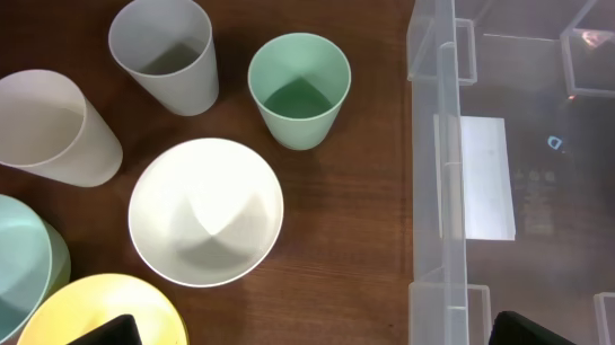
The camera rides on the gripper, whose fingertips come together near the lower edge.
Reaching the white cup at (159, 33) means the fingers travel 14.0 cm to the left, 6.7 cm up and 28.0 cm forward.
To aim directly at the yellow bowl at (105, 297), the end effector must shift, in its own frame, down.
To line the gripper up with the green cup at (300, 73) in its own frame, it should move 1.8 cm to the left and 3.2 cm up.
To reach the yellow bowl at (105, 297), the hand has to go left.
